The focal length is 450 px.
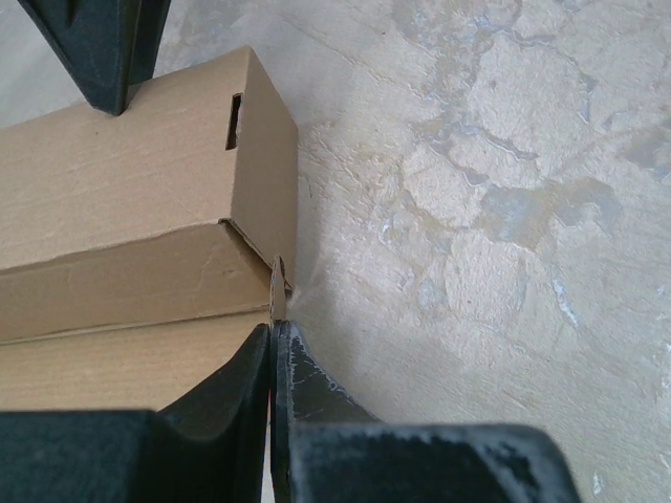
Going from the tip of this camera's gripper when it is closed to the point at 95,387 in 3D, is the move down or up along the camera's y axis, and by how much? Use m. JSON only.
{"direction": "down", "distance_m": 0.029}

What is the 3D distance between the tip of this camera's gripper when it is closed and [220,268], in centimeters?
3.0

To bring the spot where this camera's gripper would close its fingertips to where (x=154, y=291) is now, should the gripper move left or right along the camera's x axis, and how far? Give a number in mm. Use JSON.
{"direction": "left", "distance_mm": 49}

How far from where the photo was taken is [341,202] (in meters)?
0.200

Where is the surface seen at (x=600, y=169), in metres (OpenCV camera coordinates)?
(0.099, -0.031, 0.176)

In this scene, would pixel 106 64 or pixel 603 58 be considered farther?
pixel 603 58

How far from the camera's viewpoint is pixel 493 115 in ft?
0.655

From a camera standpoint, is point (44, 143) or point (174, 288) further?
point (44, 143)

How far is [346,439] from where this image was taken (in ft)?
0.106

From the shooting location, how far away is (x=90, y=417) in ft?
0.103

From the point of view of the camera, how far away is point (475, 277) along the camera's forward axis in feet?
0.555

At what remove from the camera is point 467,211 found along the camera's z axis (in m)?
0.182

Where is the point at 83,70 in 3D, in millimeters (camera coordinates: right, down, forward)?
(-103, -74, 176)

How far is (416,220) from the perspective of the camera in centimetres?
18.6

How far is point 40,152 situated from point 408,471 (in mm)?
215

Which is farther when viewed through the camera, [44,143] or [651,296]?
[44,143]

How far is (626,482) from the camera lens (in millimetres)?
131

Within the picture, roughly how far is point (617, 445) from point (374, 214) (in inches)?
4.45

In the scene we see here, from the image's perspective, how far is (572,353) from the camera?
15.0 centimetres

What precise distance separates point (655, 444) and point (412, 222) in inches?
4.10

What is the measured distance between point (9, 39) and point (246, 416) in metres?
0.450

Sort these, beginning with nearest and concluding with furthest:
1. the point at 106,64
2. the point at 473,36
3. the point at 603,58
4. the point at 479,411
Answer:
the point at 479,411, the point at 106,64, the point at 603,58, the point at 473,36

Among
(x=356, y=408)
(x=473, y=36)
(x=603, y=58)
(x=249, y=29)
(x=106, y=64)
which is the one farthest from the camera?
(x=249, y=29)

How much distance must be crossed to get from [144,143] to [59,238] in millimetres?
47

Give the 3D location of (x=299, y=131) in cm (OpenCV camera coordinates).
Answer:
(-1.9, -6.0, 22.6)

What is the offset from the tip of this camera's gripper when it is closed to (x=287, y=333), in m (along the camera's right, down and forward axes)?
(0.005, -0.002, -0.017)
